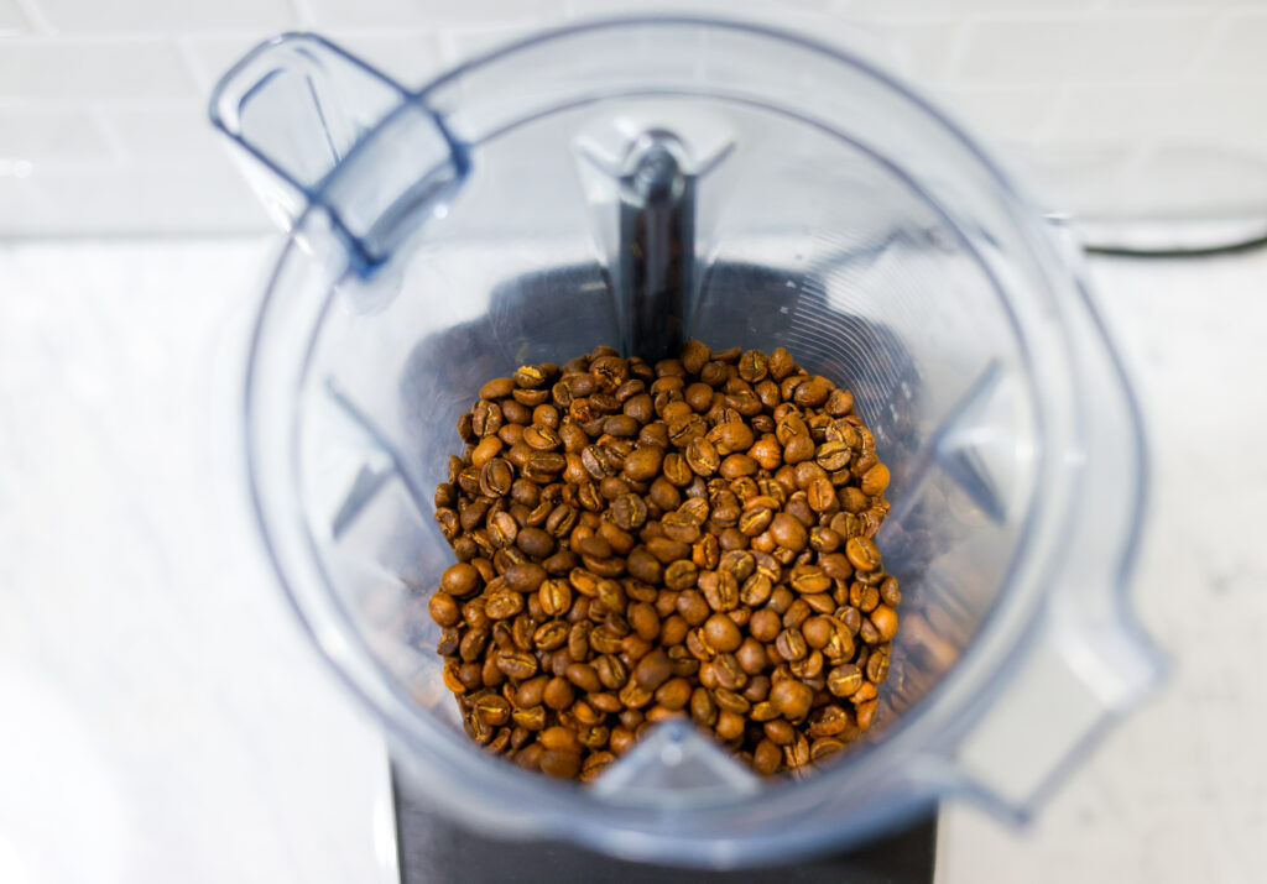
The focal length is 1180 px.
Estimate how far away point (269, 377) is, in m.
0.227
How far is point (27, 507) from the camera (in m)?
0.336
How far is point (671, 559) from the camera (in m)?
0.258
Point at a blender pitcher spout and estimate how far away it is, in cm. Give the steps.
Location: (334, 142)
Opposite edges: (225, 73), (436, 205)
Apparent span = √((436 − 225)² + (205 − 73)²) = 249 px
Actual span ≈ 4.9 cm
Depth = focal length × actual span ÷ apparent span = 1180 × 4.9 ÷ 249 = 23.2 cm
